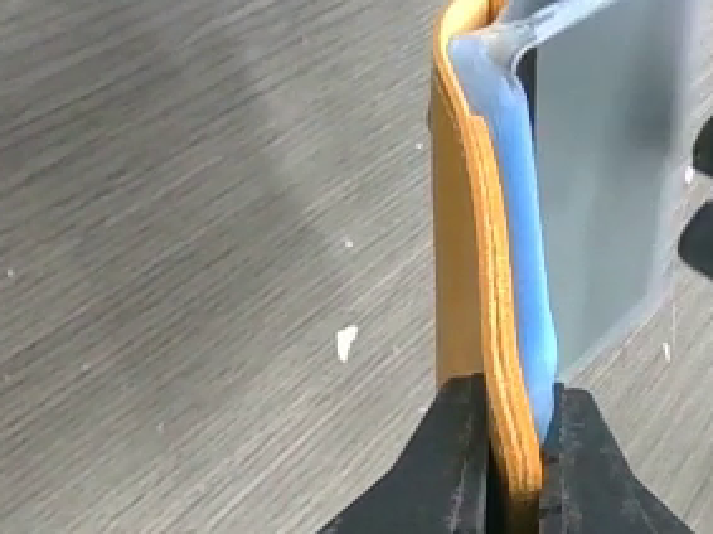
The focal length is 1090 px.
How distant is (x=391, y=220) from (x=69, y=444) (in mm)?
118

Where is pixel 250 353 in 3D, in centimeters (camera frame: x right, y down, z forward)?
(-2.5, 2.2, 28.0)

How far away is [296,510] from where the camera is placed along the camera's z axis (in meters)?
0.287

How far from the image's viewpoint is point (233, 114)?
11.10 inches

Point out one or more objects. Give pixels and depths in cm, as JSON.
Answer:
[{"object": "card holder", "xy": [477, 217], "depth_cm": 12.9}]

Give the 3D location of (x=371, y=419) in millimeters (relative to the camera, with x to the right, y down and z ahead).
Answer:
(5, 43, 308)

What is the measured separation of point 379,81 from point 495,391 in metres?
0.217

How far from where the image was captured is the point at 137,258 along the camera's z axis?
258 millimetres

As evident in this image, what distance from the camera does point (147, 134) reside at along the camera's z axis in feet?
0.864

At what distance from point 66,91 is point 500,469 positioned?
167 millimetres

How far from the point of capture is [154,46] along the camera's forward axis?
0.267 metres

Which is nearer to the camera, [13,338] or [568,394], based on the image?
[568,394]

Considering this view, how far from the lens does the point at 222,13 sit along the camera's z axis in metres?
0.283

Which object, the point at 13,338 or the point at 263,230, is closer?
the point at 13,338

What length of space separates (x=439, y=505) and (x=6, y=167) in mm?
166

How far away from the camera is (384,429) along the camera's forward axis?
31.3 centimetres

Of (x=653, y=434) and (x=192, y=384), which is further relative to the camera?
(x=653, y=434)

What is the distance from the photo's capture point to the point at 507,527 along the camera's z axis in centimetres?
11.2
